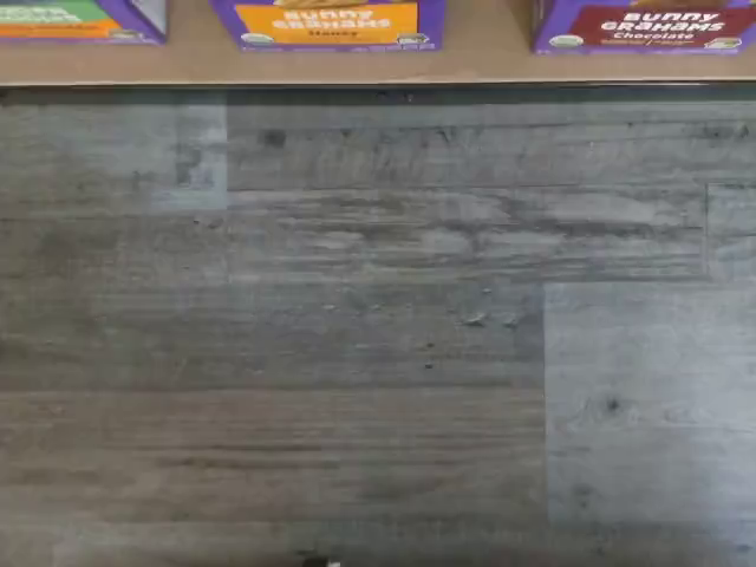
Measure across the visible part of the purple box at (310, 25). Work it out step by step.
Real size ≈ 13.4 cm
Endpoints: (226, 25), (443, 25)
Size in pixels = 443 − 226 = 217 px
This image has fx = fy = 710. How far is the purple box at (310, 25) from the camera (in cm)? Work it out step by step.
Depth = focal length × real size / size in pixels = 710 × 13.4 / 217 = 43.8 cm
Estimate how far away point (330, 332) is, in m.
0.56
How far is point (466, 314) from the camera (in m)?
0.55
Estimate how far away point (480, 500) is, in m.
0.55
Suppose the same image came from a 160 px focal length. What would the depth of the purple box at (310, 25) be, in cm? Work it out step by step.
Depth = focal length × real size / size in pixels = 160 × 13.4 / 217 = 9.9 cm
